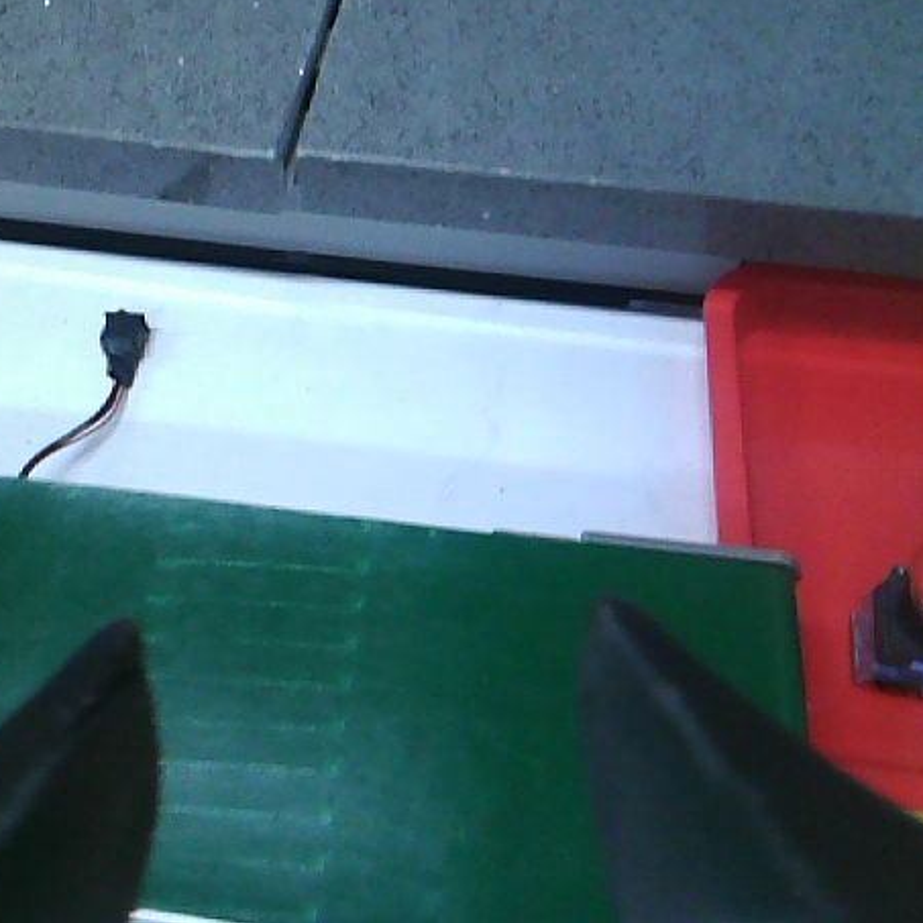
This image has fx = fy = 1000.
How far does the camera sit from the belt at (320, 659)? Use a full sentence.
The depth of the belt at (320, 659) is 34 cm.
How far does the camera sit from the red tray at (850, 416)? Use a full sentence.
The depth of the red tray at (850, 416) is 46 cm.
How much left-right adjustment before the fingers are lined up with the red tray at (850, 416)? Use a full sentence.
With respect to the gripper tips, the lateral displacement of the red tray at (850, 416) is 23 cm to the right.
